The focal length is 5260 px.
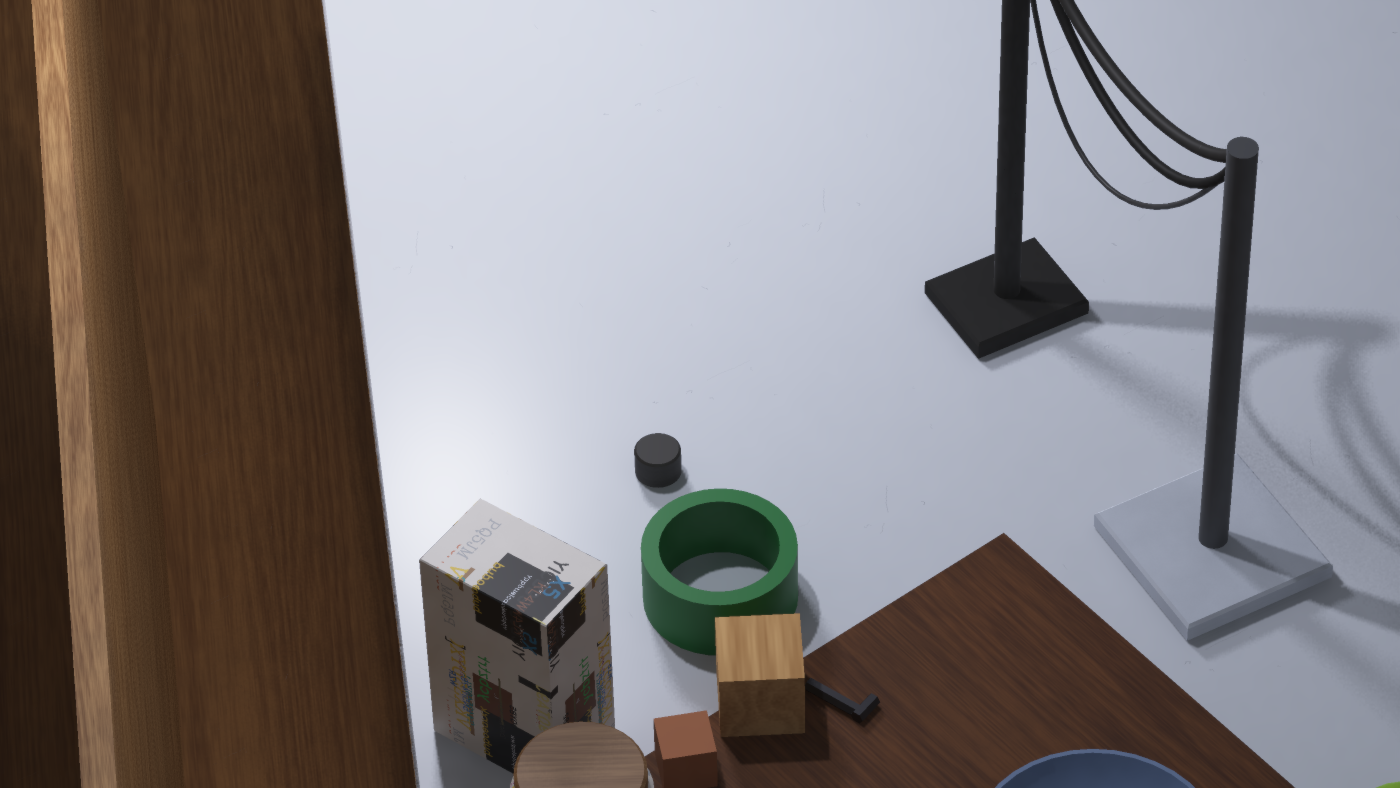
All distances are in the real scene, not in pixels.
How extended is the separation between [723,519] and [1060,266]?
0.34m

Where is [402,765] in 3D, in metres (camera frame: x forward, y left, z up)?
(4.300, 0.243, -0.303)

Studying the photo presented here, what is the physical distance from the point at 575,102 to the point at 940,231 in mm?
282

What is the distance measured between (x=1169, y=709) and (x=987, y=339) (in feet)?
1.06

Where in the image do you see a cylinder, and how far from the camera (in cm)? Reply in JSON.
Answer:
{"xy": [657, 460], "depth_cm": 338.6}

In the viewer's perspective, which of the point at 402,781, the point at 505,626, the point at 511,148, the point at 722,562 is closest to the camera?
the point at 505,626

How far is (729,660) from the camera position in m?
3.23

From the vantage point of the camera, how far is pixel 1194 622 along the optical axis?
10.802ft

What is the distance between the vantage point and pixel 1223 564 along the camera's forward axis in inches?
130.90

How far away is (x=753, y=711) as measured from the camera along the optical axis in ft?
10.62

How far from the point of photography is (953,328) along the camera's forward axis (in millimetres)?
3491

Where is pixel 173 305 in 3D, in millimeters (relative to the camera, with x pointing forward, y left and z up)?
(4670, 467, 79)

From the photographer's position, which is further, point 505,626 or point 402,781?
point 402,781

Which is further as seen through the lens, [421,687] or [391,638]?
[391,638]

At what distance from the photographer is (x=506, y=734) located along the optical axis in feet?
10.54

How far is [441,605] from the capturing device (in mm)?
3164

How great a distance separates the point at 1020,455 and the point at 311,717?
3.570 ft

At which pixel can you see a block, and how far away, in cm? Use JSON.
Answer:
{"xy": [760, 675], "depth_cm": 321.9}

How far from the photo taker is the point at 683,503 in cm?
332.5
